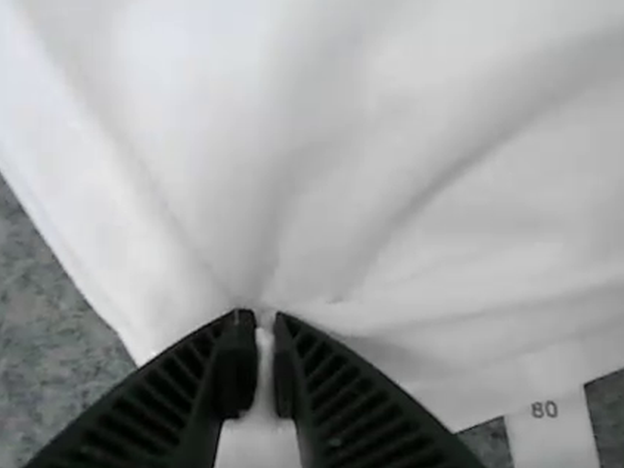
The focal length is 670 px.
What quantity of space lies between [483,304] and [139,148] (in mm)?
66

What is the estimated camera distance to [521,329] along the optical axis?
122 millimetres

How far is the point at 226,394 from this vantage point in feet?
0.367

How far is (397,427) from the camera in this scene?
9.6cm

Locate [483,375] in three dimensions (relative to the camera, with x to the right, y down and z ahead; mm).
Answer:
(32, 26, 127)

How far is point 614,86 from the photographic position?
0.364 feet

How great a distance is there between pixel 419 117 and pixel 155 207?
48 mm

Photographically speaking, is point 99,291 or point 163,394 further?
point 99,291

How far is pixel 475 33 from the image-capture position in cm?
10.8

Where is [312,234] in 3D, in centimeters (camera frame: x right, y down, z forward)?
(0.0, 0.0, 11.7)

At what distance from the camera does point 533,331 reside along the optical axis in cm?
12.3

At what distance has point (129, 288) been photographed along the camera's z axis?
4.74 inches

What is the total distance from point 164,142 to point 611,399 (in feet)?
0.312

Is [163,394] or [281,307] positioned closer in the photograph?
[163,394]

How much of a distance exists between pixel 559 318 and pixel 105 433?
3.10 inches

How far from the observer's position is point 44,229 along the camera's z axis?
119 millimetres

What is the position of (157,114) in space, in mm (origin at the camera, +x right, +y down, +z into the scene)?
(-26, -20, 112)

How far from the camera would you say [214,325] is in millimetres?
115

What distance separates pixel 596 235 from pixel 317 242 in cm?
4.7

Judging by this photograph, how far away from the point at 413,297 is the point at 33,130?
0.072 meters
